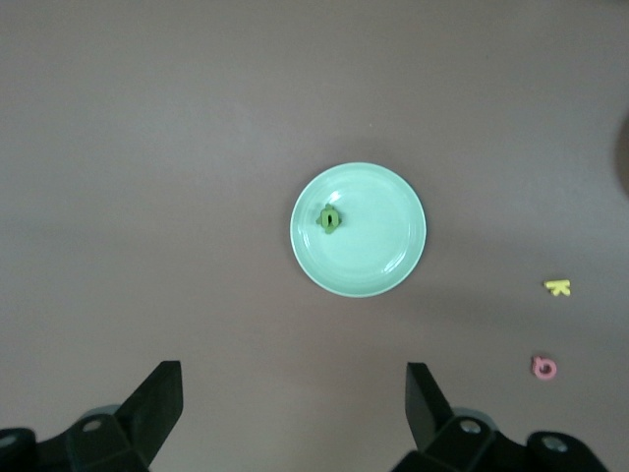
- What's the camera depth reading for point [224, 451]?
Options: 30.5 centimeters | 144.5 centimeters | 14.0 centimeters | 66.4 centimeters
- 66.4 centimeters
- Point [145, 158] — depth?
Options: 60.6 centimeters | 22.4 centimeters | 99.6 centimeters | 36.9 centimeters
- 60.6 centimeters
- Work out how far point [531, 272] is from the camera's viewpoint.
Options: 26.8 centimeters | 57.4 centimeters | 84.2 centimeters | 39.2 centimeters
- 57.4 centimeters
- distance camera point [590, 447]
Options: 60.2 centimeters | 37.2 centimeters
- 60.2 centimeters
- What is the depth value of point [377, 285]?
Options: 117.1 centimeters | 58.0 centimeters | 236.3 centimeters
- 58.0 centimeters
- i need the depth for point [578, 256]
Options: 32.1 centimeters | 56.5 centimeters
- 56.5 centimeters
